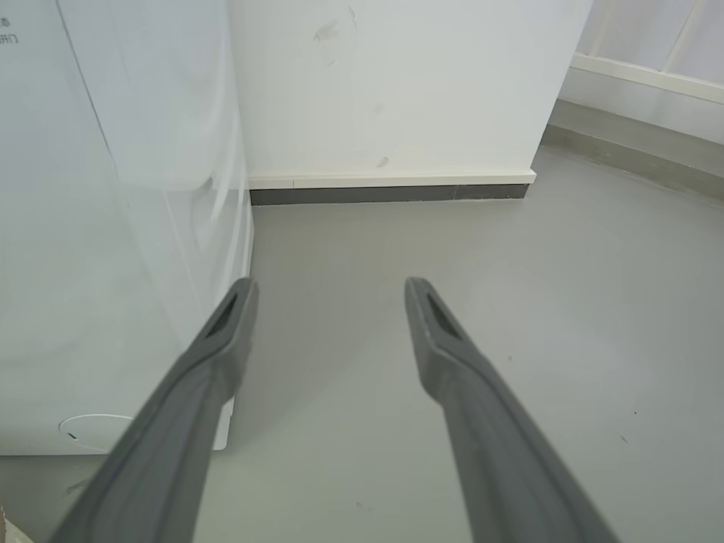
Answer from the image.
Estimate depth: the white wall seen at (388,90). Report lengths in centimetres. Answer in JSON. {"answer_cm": 76.4}
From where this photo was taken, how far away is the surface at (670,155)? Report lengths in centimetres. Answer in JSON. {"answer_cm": 114.4}
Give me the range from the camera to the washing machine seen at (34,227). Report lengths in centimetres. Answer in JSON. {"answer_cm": 20.0}
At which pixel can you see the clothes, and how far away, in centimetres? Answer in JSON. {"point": null, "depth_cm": null}
